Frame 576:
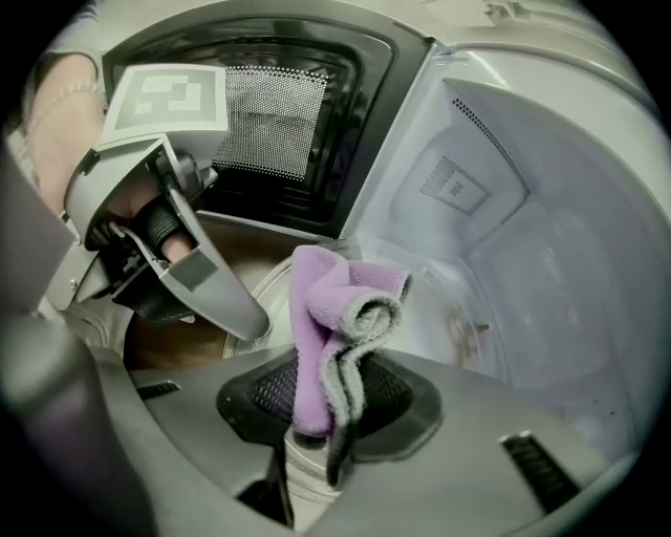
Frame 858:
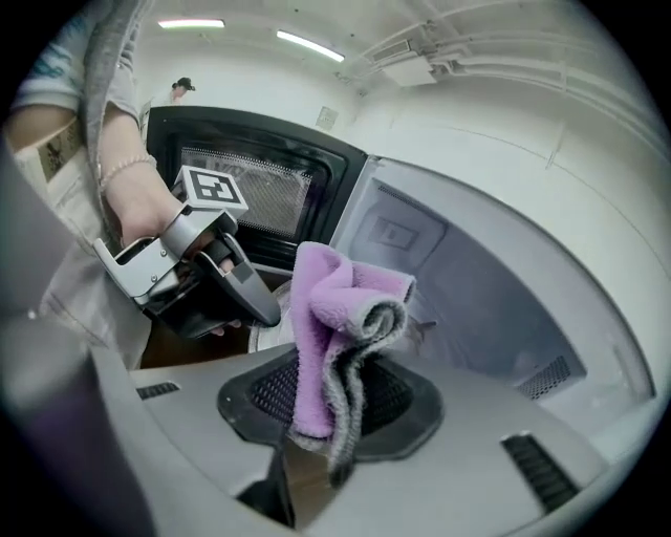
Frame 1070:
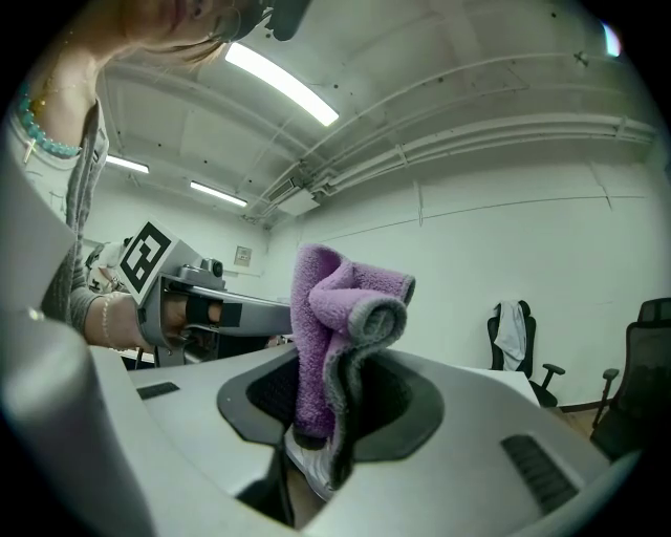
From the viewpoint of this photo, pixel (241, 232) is 4.147 m away.
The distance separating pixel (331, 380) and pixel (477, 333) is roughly 1.864 m.
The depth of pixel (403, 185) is 2.068 m.
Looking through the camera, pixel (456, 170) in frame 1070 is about 1.585 m away.
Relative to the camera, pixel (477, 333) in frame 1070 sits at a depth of 1.178 m.
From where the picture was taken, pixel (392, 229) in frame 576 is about 0.201 m away.
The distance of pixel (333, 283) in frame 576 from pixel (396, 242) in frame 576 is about 0.151 m.
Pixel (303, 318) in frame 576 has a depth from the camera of 0.094 m.
